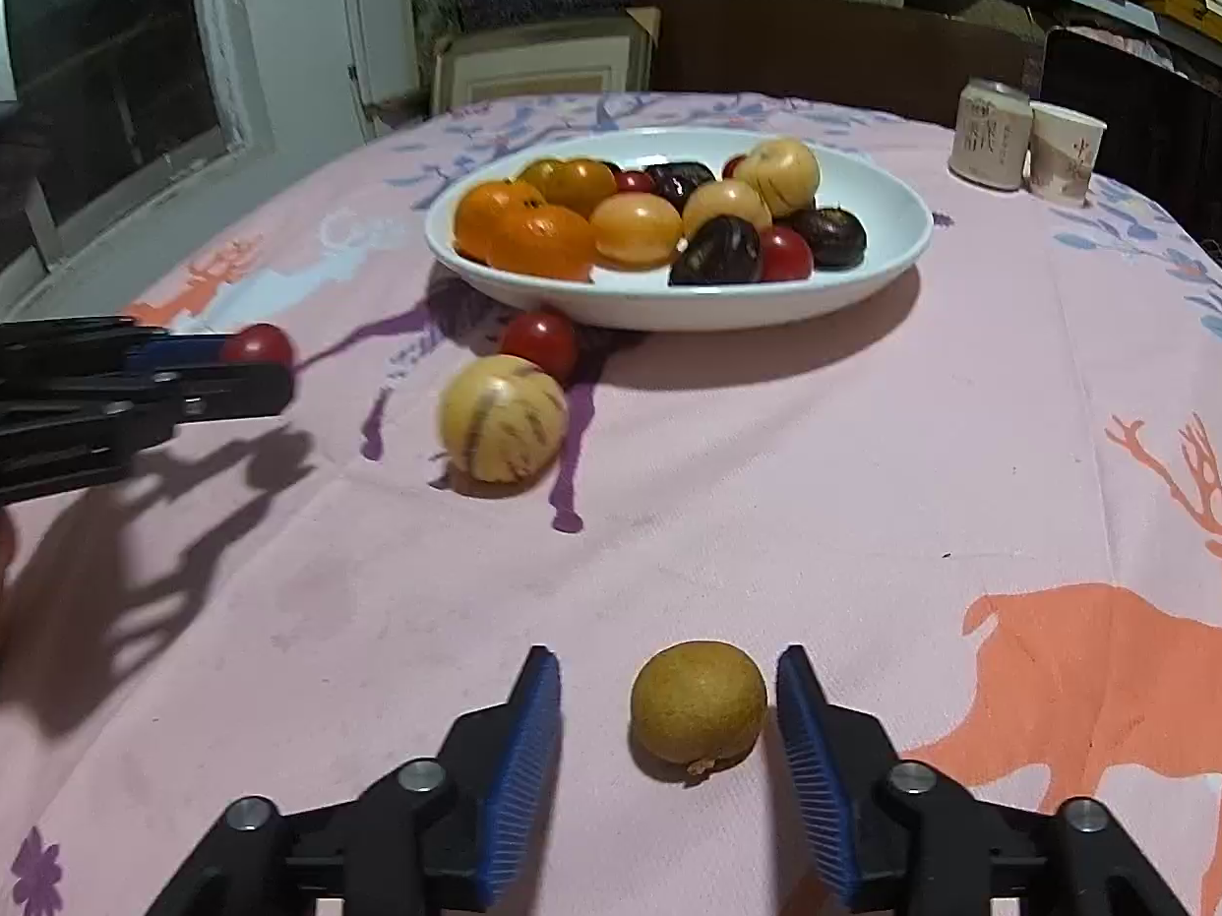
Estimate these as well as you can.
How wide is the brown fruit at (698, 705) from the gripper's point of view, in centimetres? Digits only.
2.9
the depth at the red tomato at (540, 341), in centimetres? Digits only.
20.4
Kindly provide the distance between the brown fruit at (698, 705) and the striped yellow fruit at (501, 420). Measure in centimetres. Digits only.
10.5
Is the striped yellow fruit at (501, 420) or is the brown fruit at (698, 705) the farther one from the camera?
striped yellow fruit
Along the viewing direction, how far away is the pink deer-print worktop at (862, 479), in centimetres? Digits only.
18.4
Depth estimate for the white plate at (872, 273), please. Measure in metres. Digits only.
0.206
